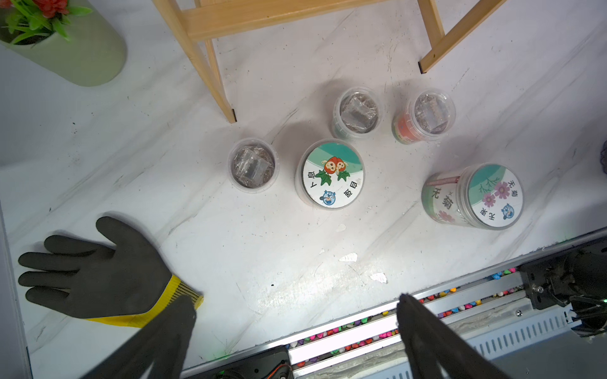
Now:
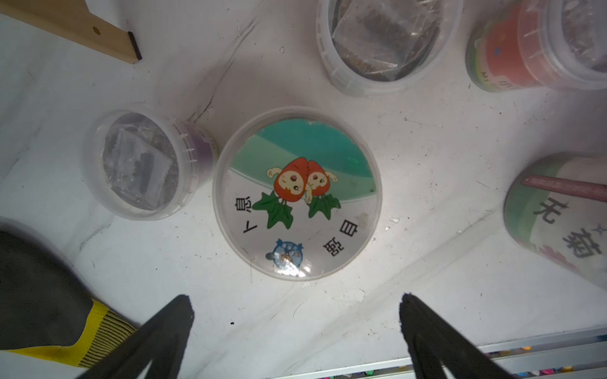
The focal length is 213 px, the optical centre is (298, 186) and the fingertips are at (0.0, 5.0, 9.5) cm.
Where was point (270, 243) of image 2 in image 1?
[321, 192]
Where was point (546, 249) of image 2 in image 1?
[440, 213]
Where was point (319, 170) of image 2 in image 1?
[341, 161]
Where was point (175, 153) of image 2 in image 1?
[273, 159]
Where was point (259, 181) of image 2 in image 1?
[318, 165]
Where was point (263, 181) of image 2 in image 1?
[319, 165]
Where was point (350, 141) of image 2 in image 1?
[352, 151]
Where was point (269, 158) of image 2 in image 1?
[322, 156]
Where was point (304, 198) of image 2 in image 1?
[335, 172]
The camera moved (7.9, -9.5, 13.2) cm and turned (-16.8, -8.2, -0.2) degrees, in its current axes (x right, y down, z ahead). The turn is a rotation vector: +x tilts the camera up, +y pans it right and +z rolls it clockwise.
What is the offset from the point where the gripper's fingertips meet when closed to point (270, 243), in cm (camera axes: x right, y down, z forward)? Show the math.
In image 1: (321, 192)
Lens distortion: small
Without the rotation = (321, 192) rotated by (16.8, 8.2, 0.2) degrees = (354, 128)
Disparity in y = 128 − 243 = -115 px
Pixels from centre = 128 − 186 = -58 px
Depth = (focal length × move down − pixels from centre × move ahead) ÷ disparity = (213 × (-9.5) − (-58) × 13.2) ÷ (-115) = (-2023.5 − (-765.6)) ÷ (-115) = -1257.9 ÷ (-115) = 10.9 cm
Right of the camera ≈ -1.5 cm
Down from the camera ≈ 2.7 cm
Offset = (right, down, depth) − fingertips = (-1.5, 2.7, 10.9) − (0.0, 5.0, 9.5) = (-1.5, -2.3, 1.4) cm
Is that point where the fingertips would close? no
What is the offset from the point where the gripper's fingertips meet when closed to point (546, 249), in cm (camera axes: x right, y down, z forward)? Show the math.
In image 1: (440, 213)
Lens distortion: small
Without the rotation = (440, 213) rotated by (16.8, 8.2, 0.2) degrees = (490, 150)
Disparity in y = 150 − 249 = -99 px
Pixels from centre = 150 − 186 = -36 px
Depth = (focal length × move down − pixels from centre × move ahead) ÷ disparity = (213 × (-9.5) − (-36) × 13.2) ÷ (-99) = (-2023.5 − (-475.2)) ÷ (-99) = -1548.3 ÷ (-99) = 15.6 cm
Right of the camera ≈ 18.2 cm
Down from the camera ≈ 4.3 cm
Offset = (right, down, depth) − fingertips = (18.2, 4.3, 15.6) − (0.0, 5.0, 9.5) = (18.2, -0.7, 6.1) cm
Is that point where the fingertips would close? no
